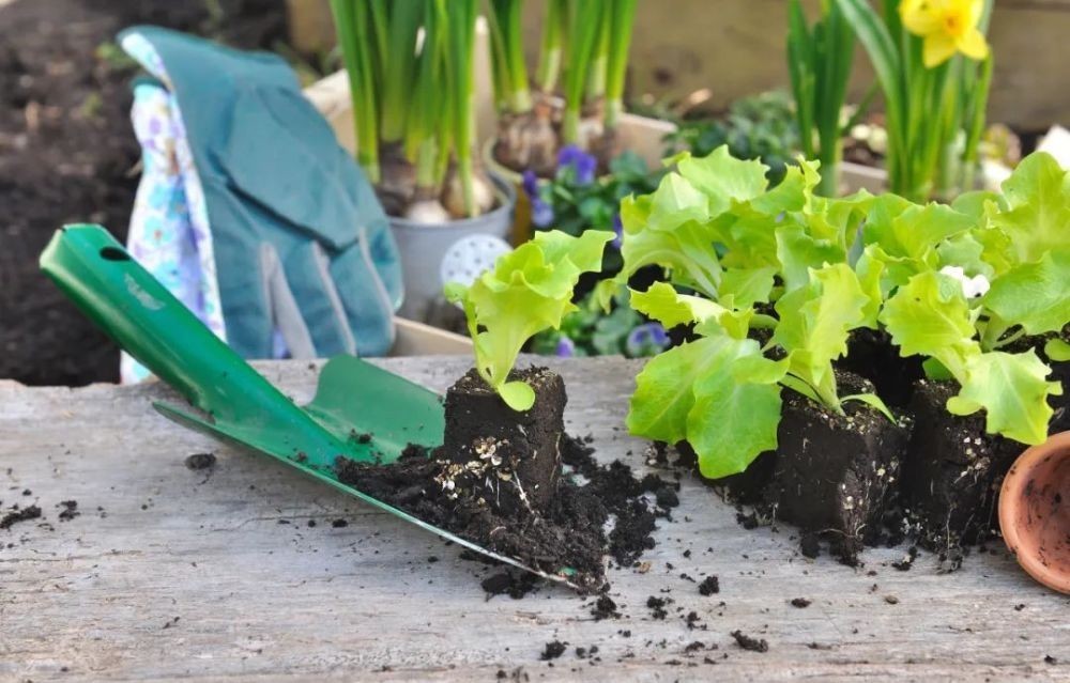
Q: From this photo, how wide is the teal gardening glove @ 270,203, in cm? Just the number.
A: 11.8
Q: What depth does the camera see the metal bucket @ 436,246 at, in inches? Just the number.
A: 37.8
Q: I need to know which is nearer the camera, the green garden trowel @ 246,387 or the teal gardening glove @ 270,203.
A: green garden trowel
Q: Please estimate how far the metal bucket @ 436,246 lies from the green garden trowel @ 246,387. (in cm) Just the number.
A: 29.3
